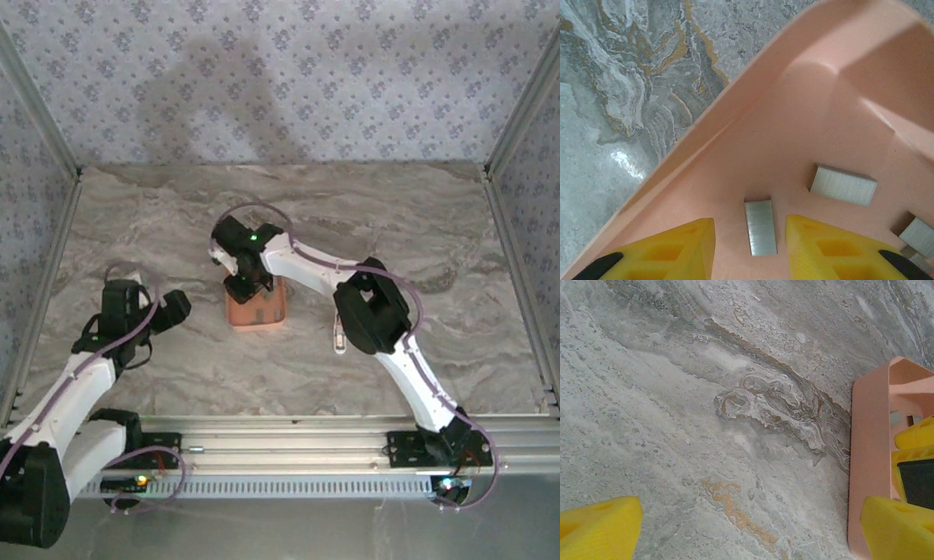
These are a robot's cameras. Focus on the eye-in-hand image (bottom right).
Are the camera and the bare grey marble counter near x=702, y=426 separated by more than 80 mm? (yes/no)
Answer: yes
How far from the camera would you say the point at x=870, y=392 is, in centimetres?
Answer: 21.0 cm
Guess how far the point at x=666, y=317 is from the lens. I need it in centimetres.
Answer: 16.9 cm
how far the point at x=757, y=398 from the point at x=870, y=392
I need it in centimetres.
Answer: 10.3 cm
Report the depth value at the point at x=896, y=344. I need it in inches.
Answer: 11.3 in
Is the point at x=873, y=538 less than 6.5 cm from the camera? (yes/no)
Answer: no
